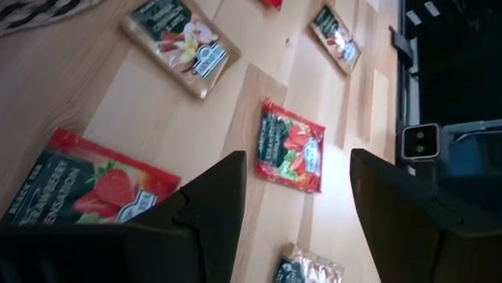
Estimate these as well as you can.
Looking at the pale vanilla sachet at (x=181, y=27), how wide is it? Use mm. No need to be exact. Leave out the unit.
73
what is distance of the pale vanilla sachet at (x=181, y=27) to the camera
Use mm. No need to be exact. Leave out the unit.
232
